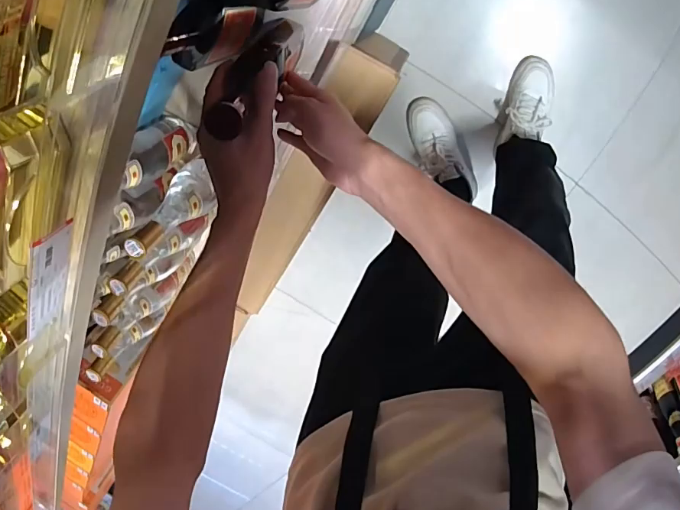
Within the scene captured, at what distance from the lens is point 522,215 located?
0.71 m

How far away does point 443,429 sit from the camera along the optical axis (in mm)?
466

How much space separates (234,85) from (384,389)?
0.38 meters

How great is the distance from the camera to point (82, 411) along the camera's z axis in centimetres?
69.5

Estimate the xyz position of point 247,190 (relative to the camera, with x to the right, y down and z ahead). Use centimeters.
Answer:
(-8.3, -5.9, 41.9)

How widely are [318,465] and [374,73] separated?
529mm

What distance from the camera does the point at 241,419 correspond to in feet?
6.22

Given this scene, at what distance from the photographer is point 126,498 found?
0.994 ft

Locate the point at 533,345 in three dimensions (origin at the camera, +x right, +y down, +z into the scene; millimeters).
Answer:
(132, 59, 296)

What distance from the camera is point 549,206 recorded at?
0.68m

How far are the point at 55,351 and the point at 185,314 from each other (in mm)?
122

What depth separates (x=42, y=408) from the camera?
1.278 feet

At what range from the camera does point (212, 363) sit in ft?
1.28

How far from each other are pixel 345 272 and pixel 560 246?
779mm

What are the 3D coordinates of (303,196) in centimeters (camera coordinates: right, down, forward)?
(-6.1, -10.0, 79.5)

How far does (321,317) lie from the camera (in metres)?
1.44
